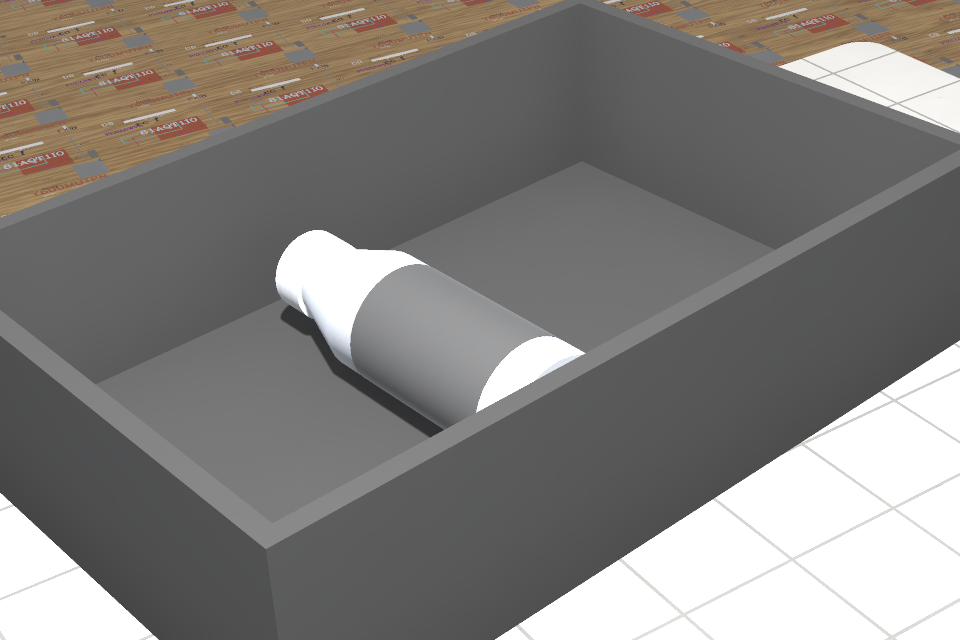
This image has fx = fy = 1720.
Prompt: Which sits further from the lens, the spot at pixel (506,407) or the spot at pixel (329,412)?
Response: The spot at pixel (329,412)

Prompt: Quick one: depth of the bottle at (415,327)? Round it.
Response: 22 inches

Prompt: Checking: how far is the spot at pixel (665,427) from my camera right now? Round it.
Response: 20 inches

